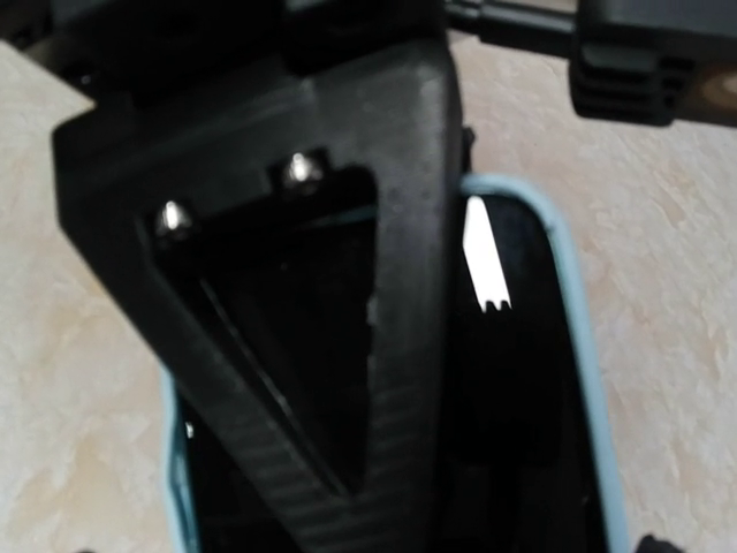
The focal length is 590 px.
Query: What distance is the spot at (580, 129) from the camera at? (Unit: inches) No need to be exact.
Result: 17
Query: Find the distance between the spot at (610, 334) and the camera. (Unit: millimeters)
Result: 324
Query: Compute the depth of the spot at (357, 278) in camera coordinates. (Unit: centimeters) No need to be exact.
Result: 10
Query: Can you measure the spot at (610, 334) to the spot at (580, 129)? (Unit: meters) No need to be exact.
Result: 0.18
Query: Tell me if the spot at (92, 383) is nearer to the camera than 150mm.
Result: Nope
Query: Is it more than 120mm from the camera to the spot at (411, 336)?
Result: Nope
